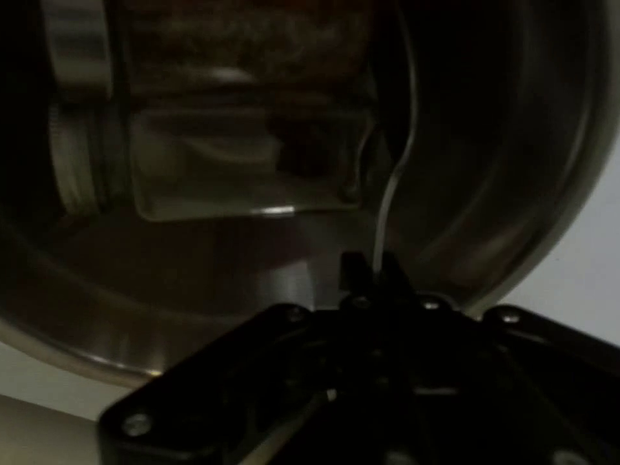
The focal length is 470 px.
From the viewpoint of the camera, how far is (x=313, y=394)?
0.415 ft

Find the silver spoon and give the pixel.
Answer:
(413, 123)

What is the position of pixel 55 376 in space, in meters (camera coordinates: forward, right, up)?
(0.186, -0.103, -0.058)

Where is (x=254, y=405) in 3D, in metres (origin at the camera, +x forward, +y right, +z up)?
(0.110, -0.013, -0.041)

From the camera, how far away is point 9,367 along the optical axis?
17.7cm

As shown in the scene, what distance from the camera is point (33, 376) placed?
18.3 cm

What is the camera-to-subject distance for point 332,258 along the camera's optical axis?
0.171m

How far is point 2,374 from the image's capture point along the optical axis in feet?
0.585

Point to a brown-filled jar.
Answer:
(242, 45)

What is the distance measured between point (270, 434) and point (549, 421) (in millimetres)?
62

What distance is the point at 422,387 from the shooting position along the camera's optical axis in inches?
3.89

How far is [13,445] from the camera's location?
219 mm

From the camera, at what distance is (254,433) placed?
108 mm

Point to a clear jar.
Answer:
[250, 161]
